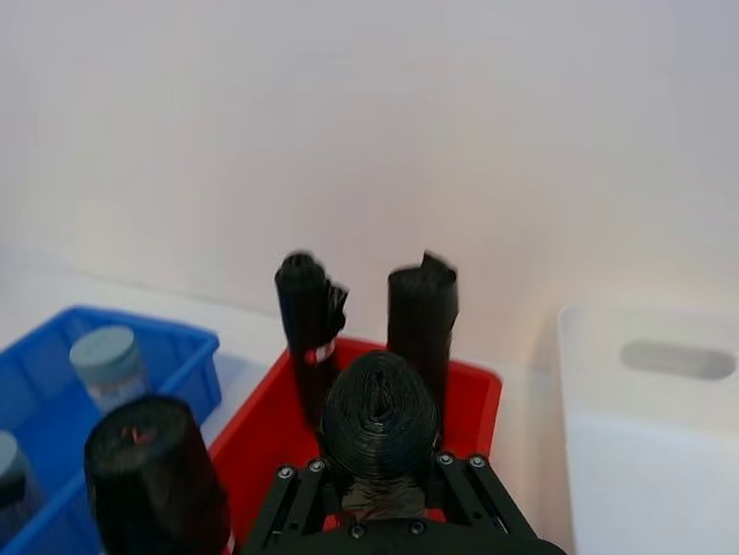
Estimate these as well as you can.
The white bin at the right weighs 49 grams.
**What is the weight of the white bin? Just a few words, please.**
49 grams

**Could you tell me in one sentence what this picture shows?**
A gripper is in front of several black rolls, with a red bin, a blue bin holding lidded containers, and a white bin on a pale surface against a plain wall.

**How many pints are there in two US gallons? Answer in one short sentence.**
There are 16 US pints in two US gallons.

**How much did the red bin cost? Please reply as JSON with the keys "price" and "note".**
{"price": null, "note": "The price can't be told from the photo."}

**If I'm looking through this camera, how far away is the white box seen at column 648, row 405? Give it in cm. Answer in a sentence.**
In camera coordinates, the white box seen at column 648, row 405 has a depth of 37.7 cm.

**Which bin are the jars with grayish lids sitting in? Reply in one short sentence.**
The jars are in the blue bin.

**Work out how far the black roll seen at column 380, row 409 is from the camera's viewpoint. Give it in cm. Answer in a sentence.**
Relative to the camera, the black roll seen at column 380, row 409 sits at a depth of 13.6 cm.

